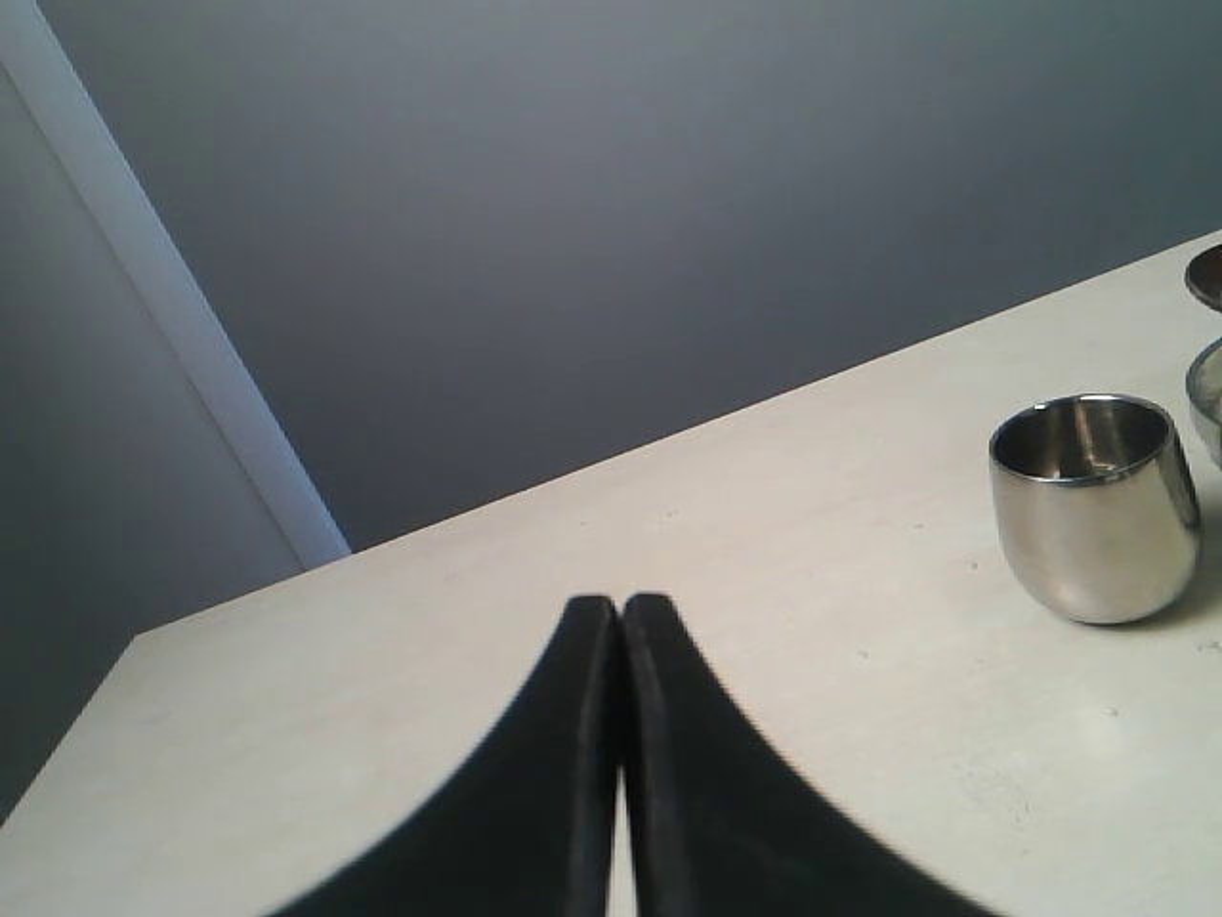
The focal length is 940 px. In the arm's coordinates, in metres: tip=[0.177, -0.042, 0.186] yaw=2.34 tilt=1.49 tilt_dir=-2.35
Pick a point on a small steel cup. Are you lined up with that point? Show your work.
Small steel cup: pixel (1095, 507)
Spot straight below the gripper: below the picture
Gap right in the picture ~ 0.145 m
Gap up in the picture ~ 0.227 m
Picture right, in the arm's axes = (cos(yaw), sin(yaw)) = (cos(2.34), sin(2.34)) = (-0.696, 0.718)
Picture up, in the arm's axes = (-sin(yaw), cos(yaw)) = (-0.718, -0.696)
Move = gap right * picture right + gap up * picture up = 0.145 * (-0.696, 0.718) + 0.227 * (-0.718, -0.696) = (-0.264, -0.054) m
New position = tip + move = (0.177, -0.042) + (-0.264, -0.054) = (-0.087, -0.096) m
Length of the move = sqrt((-0.264)**2 + (-0.054)**2) = 0.269 m
Lined up (within 0.02 m)? 0.269 >= 0.02, so no
